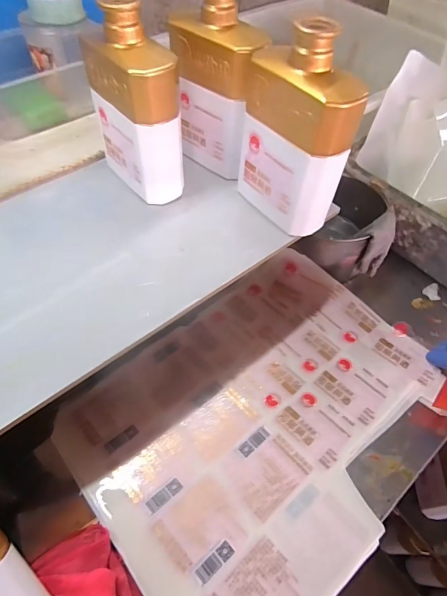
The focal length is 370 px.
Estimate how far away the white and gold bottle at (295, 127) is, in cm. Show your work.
Edge pixels: (317, 16), (296, 238)
Physical size ≈ 20.8 cm
Size in pixels = √((317 - 296)² + (238 - 16)²) = 223 px
Distance = focal length × physical size / size in pixels = 370 × 20.8 / 223 = 34.5 cm
